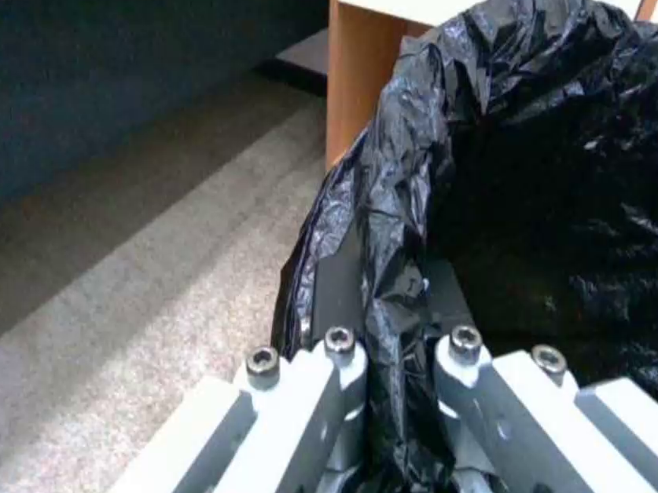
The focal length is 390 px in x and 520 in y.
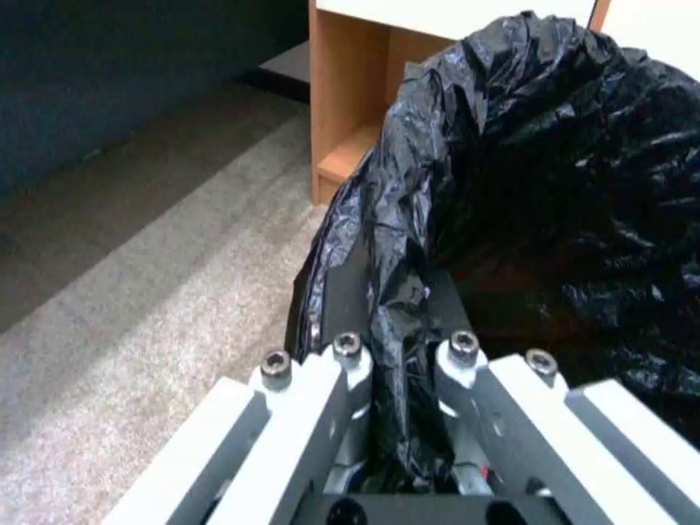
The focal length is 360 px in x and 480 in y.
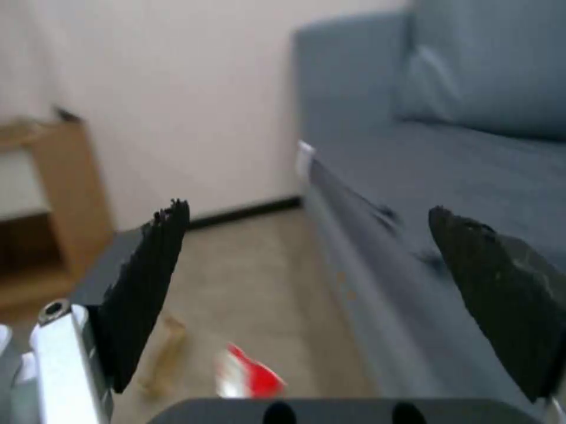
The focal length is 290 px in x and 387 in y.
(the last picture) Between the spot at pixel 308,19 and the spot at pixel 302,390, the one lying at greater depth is the spot at pixel 308,19.
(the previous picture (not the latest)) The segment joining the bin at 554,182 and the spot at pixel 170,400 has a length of 460 millimetres.
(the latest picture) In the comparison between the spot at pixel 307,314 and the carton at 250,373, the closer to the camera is the carton at 250,373.
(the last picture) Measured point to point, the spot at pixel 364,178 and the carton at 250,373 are 420 millimetres apart.
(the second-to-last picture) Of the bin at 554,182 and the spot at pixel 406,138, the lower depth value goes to the spot at pixel 406,138.
